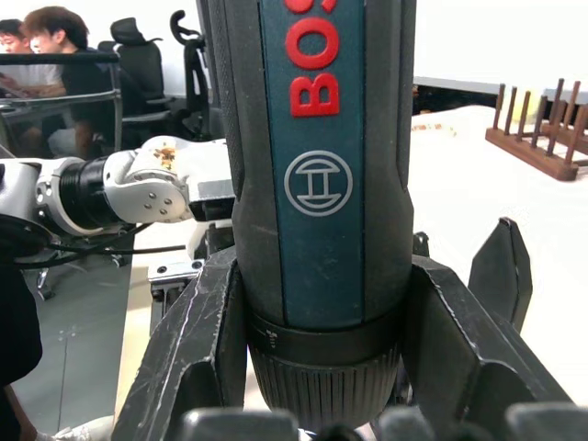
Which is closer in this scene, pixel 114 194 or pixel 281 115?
pixel 281 115

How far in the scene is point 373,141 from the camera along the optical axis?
63 millimetres

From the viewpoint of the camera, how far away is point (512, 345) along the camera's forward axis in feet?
0.194

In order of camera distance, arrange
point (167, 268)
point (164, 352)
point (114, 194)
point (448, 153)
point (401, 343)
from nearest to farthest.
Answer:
1. point (164, 352)
2. point (401, 343)
3. point (167, 268)
4. point (114, 194)
5. point (448, 153)

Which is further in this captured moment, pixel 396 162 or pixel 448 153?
pixel 448 153

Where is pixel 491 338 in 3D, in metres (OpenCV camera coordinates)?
(0.033, 0.020, 0.059)

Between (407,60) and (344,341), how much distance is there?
2.16 inches

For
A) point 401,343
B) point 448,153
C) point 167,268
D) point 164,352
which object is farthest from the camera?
point 448,153

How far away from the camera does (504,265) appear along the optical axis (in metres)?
0.155

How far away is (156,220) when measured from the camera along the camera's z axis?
0.285 meters

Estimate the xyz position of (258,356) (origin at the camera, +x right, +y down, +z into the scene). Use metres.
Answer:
(-0.008, 0.032, 0.082)

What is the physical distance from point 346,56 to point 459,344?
0.170 feet

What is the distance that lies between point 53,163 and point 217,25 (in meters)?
0.283

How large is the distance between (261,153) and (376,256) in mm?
29

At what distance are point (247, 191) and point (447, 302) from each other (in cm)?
4.2

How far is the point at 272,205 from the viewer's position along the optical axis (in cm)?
6.5

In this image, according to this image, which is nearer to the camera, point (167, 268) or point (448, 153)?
point (167, 268)

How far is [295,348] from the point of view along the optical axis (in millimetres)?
75

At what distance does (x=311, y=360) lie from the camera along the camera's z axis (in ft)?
0.246

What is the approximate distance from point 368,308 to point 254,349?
29 mm

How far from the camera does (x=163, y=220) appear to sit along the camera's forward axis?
28.5 centimetres

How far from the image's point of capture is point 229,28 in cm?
6.1

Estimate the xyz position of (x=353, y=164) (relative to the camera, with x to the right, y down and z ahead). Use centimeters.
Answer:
(1.0, -0.9, 6.2)
